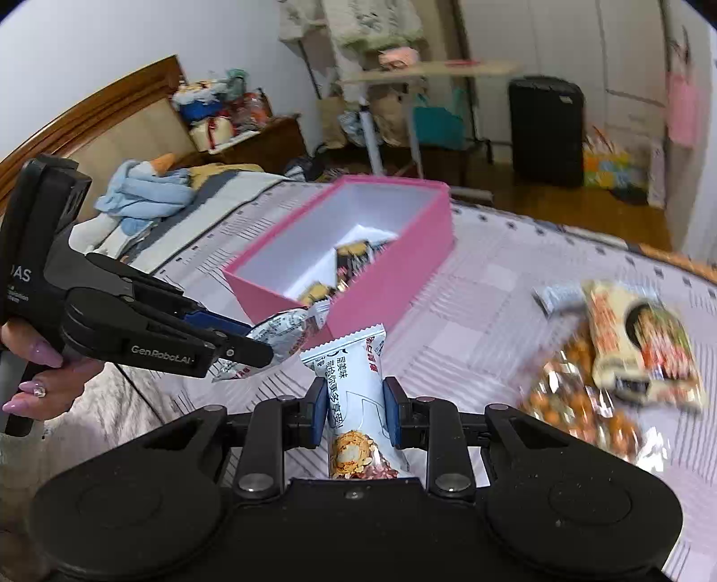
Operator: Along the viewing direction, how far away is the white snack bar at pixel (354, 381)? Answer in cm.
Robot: 13.2 centimeters
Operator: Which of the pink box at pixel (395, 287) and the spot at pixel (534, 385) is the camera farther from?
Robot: The pink box at pixel (395, 287)
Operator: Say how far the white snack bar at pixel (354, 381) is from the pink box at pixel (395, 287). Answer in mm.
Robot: 281 millimeters
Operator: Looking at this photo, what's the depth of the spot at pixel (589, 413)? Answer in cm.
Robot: 23.7 centimeters
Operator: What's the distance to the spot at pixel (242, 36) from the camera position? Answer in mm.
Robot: 1279 millimeters
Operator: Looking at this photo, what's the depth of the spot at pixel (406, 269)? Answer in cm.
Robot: 41.3 centimeters
